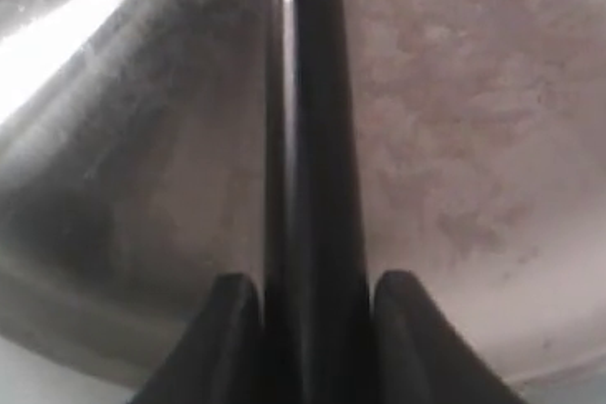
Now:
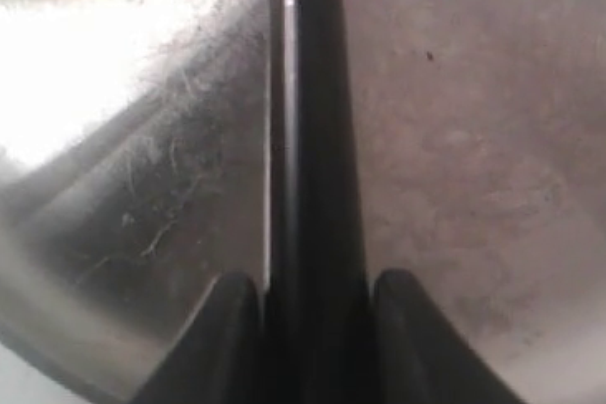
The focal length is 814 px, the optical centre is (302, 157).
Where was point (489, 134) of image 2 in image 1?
[473, 30]
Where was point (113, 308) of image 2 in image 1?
[49, 240]
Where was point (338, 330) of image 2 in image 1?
on the gripper
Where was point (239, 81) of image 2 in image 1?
out of view
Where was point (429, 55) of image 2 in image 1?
out of view
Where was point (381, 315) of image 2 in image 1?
on the gripper
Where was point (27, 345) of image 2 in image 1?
out of view
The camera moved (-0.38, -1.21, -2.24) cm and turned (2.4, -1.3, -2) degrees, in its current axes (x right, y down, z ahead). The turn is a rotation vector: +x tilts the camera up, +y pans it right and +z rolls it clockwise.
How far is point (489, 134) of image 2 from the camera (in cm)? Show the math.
In image 1: (473, 30)
Lens distortion: small
Corrected for the turn = (473, 30) rotated by (-2.4, 1.3, 2) degrees = (495, 71)
Parallax in y = 71 - 134 = -63 px
Pixels from centre = 71 - 157 = -86 px
Depth = (focal length * move down - pixels from centre * move ahead) / parallax = (814 * (-1.21) - (-86) * (-2.24)) / (-63) = (-984.94 - 192.64) / (-63) = -1177.58 / (-63) = 18.7 cm
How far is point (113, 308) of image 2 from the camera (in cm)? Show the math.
In image 1: (49, 240)
Lens distortion: small
Corrected for the turn = (49, 240) rotated by (-2.4, 1.3, 2) degrees = (65, 265)
Parallax in x = 65 - 113 = -48 px
Pixels from centre = 65 - 302 = -237 px
Depth = (focal length * move right - pixels from centre * move ahead) / parallax = (814 * (-0.38) - (-237) * (-2.24)) / (-48) = (-309.32 - 530.88) / (-48) = -840.2 / (-48) = 17.5 cm
